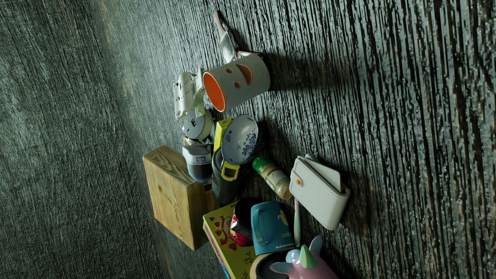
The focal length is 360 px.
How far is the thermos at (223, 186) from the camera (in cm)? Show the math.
Edges: (220, 148), (221, 204)
Actual span parallel to the image plane ~ 14.1 cm
Span in the image = sqrt((221 - 220)**2 + (204 - 148)**2) = 56 px
Depth = focal length * actual span / span in the image = 360 * 14.1 / 56 = 90.6 cm
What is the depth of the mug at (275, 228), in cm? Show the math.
Edges: (265, 201), (275, 251)
Actual span parallel to the image plane ~ 10.9 cm
Span in the image = sqrt((275 - 265)**2 + (251 - 201)**2) = 51 px
Depth = focal length * actual span / span in the image = 360 * 10.9 / 51 = 76.9 cm
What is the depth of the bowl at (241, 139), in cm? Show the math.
Edges: (241, 114), (241, 164)
Actual span parallel to the image plane ~ 11.0 cm
Span in the image = 164 - 114 = 50 px
Depth = focal length * actual span / span in the image = 360 * 11.0 / 50 = 79.2 cm
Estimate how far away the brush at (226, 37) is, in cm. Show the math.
Edges: (215, 10), (231, 60)
Actual span parallel to the image plane ~ 11.6 cm
Span in the image = sqrt((231 - 215)**2 + (60 - 10)**2) = 52 px
Depth = focal length * actual span / span in the image = 360 * 11.6 / 52 = 80.3 cm
